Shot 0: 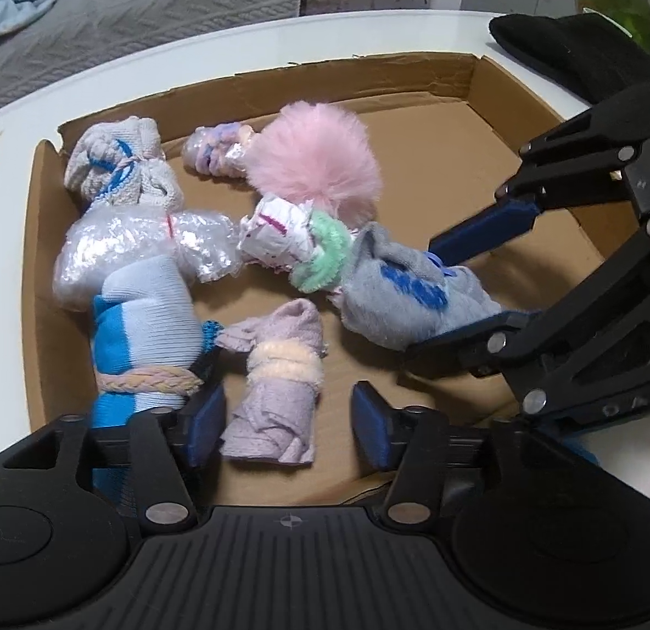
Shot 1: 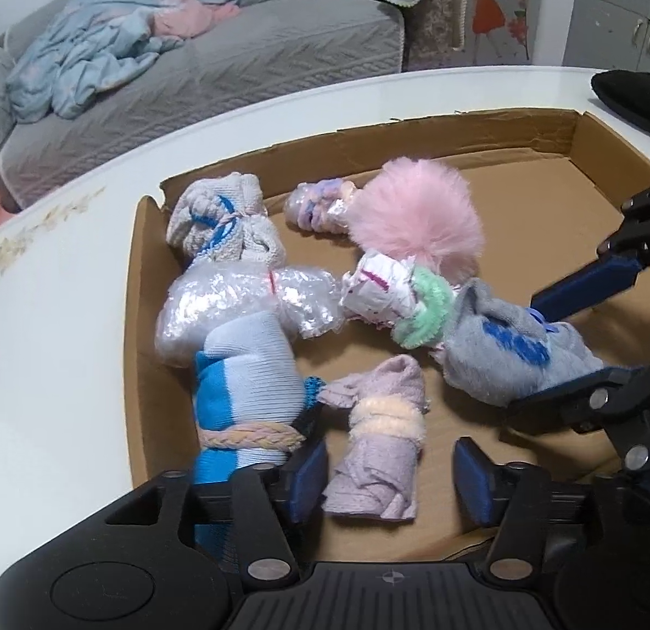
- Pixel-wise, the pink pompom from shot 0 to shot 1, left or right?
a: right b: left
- a
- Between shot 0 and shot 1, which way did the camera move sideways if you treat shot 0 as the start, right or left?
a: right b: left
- b
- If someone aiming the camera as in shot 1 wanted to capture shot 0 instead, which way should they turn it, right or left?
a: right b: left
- a
